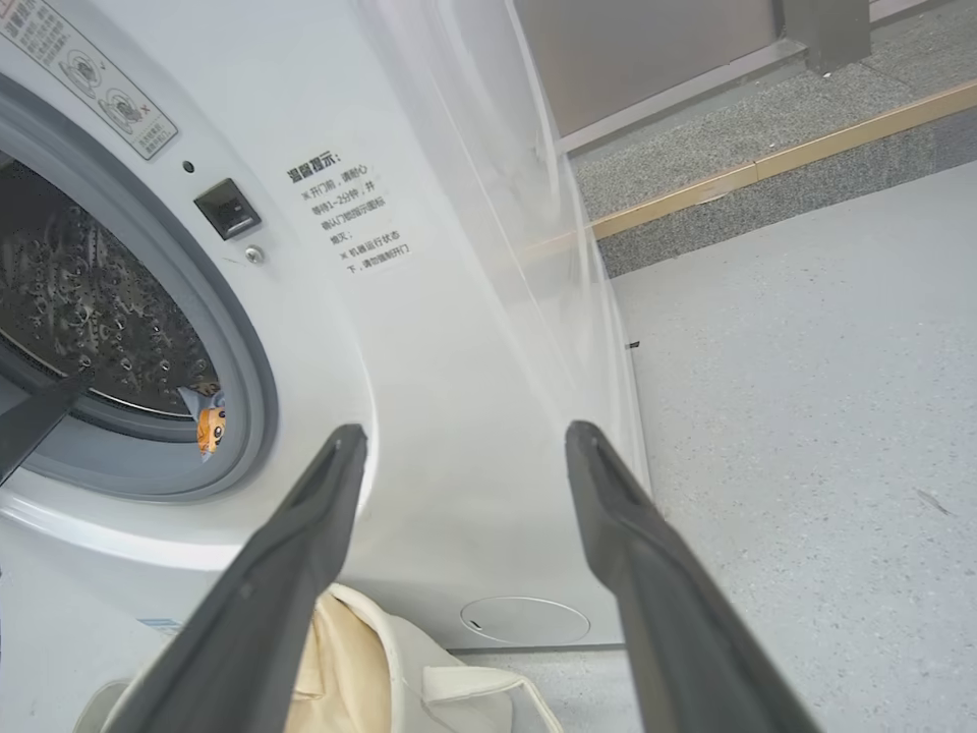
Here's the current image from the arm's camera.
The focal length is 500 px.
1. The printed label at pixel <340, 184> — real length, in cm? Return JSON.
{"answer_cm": 4.8}
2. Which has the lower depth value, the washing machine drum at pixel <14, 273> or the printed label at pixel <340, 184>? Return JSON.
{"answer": "printed label"}
